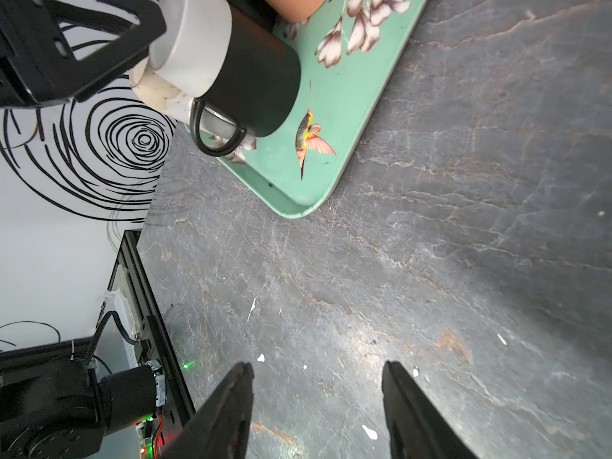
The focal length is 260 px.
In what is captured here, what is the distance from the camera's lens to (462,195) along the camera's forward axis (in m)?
0.15

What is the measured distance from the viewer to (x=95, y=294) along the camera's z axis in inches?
22.90

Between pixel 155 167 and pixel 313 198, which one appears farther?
pixel 155 167

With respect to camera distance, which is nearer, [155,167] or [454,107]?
[454,107]

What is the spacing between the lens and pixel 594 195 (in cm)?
11.2

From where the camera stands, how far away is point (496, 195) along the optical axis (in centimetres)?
13.7

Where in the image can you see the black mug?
(244,67)

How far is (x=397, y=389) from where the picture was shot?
7.6cm

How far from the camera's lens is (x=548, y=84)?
12.7cm

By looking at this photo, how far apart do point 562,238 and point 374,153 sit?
116 millimetres

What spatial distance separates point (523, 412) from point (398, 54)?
20.5 centimetres

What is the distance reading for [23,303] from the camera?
508 mm

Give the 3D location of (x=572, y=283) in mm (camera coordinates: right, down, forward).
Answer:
(125, 24, 115)

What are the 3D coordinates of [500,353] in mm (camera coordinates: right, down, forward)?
(103, 61, 130)

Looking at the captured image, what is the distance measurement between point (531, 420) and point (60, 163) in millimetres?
626

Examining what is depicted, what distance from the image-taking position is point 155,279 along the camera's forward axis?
0.43 meters

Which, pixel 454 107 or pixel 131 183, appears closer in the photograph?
pixel 454 107

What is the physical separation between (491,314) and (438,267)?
0.114ft
